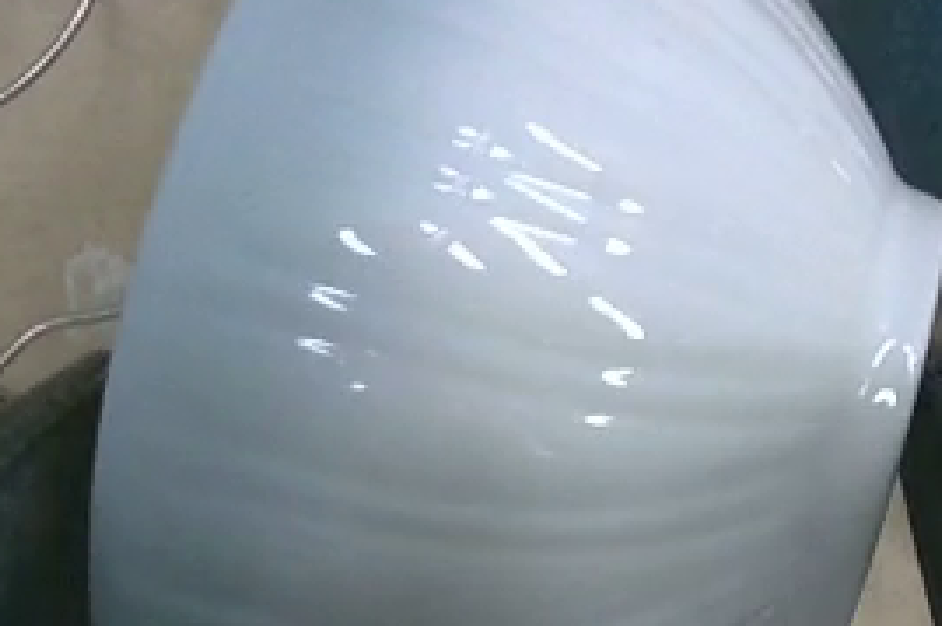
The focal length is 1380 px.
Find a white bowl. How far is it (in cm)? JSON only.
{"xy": [520, 340], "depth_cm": 11.1}
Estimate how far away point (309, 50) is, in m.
0.12
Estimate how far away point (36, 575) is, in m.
0.12
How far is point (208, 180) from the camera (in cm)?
11.1
